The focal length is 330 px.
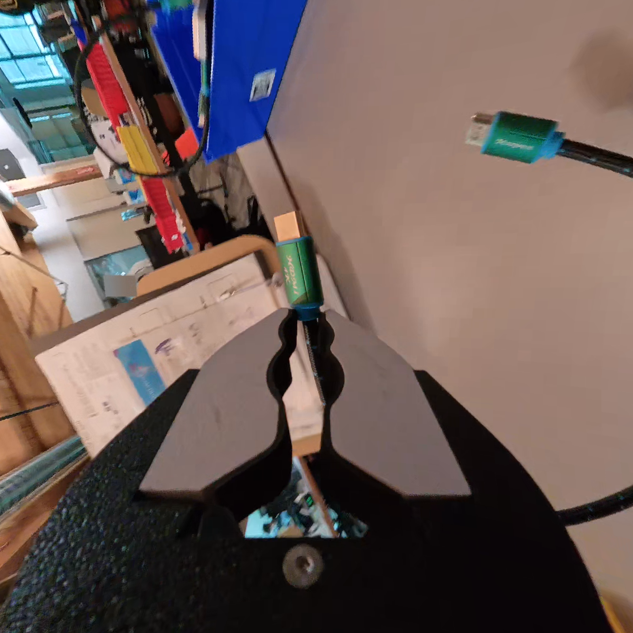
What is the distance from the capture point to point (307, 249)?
0.128m

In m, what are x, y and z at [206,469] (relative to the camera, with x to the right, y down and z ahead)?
(-0.023, 0.032, 0.063)

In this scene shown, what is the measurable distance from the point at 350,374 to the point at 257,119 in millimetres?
521

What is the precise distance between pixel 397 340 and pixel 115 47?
2.268 meters

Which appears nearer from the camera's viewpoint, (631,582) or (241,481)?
(241,481)

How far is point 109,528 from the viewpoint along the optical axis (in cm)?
5.3

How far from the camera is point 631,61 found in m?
0.170

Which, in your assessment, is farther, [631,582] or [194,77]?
[194,77]

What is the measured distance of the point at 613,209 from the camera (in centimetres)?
19.2

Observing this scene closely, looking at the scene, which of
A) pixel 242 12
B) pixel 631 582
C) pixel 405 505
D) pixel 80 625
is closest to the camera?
pixel 80 625

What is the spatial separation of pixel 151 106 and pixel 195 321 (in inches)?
74.28

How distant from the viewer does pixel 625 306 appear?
0.201 meters

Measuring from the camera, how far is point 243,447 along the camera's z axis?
0.068 meters

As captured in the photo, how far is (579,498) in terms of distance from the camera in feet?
0.889

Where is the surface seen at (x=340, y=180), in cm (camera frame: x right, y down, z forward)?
(2.7, -16.1, 41.5)

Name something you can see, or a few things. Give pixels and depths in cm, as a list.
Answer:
- blue bin [241, 60]: 37.4 cm

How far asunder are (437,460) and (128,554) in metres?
0.060

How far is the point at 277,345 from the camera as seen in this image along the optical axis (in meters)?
0.104
